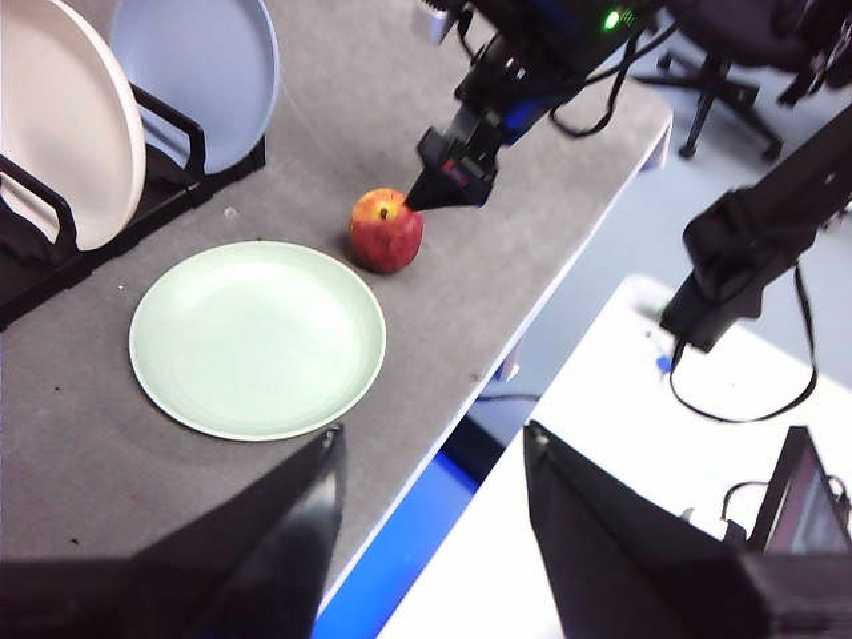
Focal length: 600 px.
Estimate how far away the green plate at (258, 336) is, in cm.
46.9
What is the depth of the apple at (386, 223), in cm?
57.1
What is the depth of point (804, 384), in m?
0.593
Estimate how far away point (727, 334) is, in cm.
61.4
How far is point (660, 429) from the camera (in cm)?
53.9
